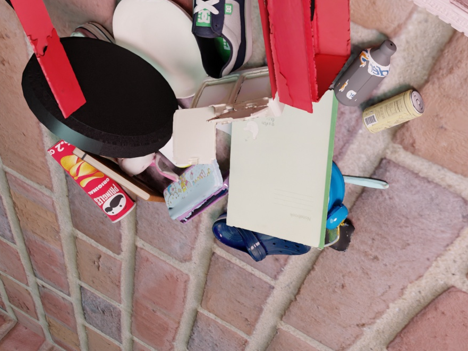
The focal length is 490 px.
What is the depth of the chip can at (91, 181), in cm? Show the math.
Opposite edges: (58, 141), (126, 214)
True size across the view ≈ 23.1 cm
Apparent size = sqrt((126 - 58)^2 + (214 - 141)^2) = 100 px
Depth = focal length * true size / apparent size = 490 * 23.1 / 100 = 113.2 cm
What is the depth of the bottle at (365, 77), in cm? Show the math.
Opposite edges: (392, 41), (340, 103)
True size across the view ≈ 10.9 cm
Apparent size = sqrt((392 - 340)^2 + (103 - 41)^2) = 81 px
Depth = focal length * true size / apparent size = 490 * 10.9 / 81 = 65.9 cm
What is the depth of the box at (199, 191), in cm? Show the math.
Opposite edges: (170, 216), (227, 175)
True size across the view ≈ 13.8 cm
Apparent size = sqrt((227 - 170)^2 + (216 - 175)^2) = 70 px
Depth = focal length * true size / apparent size = 490 * 13.8 / 70 = 96.6 cm
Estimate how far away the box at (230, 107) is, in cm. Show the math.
Opposite edges: (172, 147), (270, 79)
True size across the view ≈ 16.7 cm
Apparent size = sqrt((270 - 172)^2 + (147 - 79)^2) = 119 px
Depth = focal length * true size / apparent size = 490 * 16.7 / 119 = 68.8 cm
